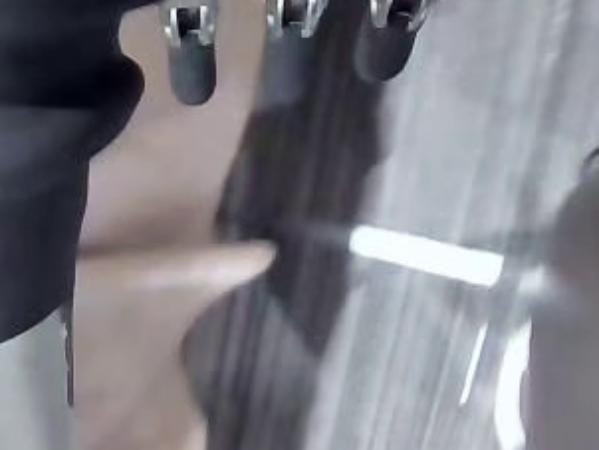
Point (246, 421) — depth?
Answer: The camera is 27.5 inches from point (246, 421).
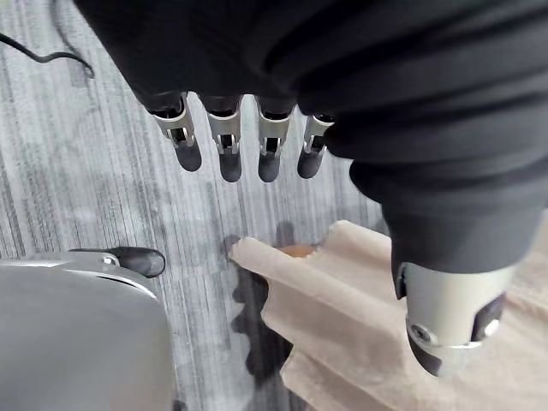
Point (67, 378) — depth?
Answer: The camera is 5.4 inches from point (67, 378).
